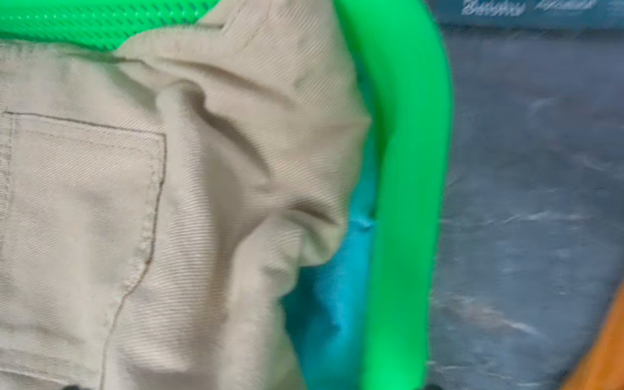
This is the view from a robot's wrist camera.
**Question:** In terms of depth, which comes first from the camera: the spot at x=261, y=286 or the spot at x=614, y=363?
**Answer:** the spot at x=261, y=286

**Question:** What is the depth value of the spot at x=498, y=98?
**Answer:** around 0.250 metres

**Question:** how far apart the spot at x=604, y=76 and the spot at x=328, y=336
**Answer:** around 0.175 metres

**Question:** please estimate depth for the spot at x=604, y=76
**Answer:** around 0.240 metres

**Question:** Quick check: how far is the spot at x=498, y=98 from the spot at x=99, y=256?
**Answer:** around 0.209 metres

